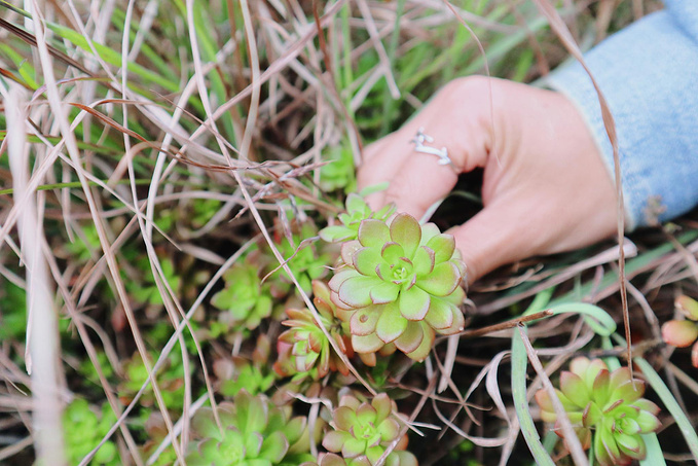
Q: Tell me which of the small succulent rosette at (399,286) and the silver ring is more distant from the lens.
A: The silver ring.
Q: What's the overall length of the silver ring? A rough figure will do.
A: 0.02 m.
Q: Checking: how far is the silver ring at (429,149) from the small succulent rosette at (399,286)? A rough figure will do.
A: 0.08 m.
